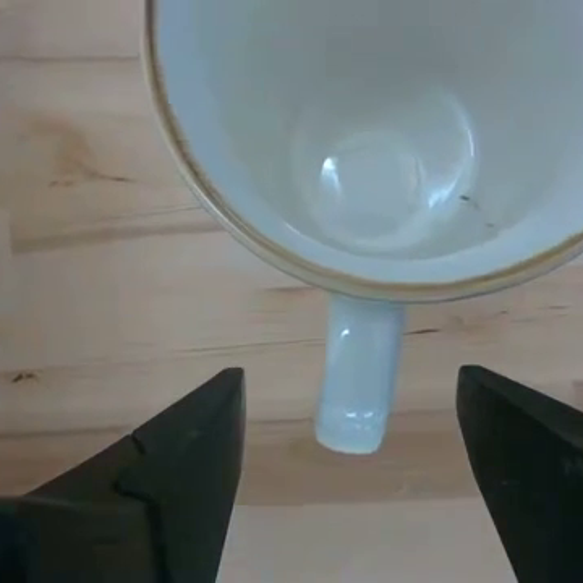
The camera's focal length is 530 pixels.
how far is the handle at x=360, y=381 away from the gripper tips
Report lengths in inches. 0.2in.
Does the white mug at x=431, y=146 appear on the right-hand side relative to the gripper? Yes.
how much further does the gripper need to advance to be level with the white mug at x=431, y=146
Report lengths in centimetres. 11.0cm.
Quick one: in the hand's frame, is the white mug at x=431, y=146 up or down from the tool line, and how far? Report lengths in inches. 1.5in up.
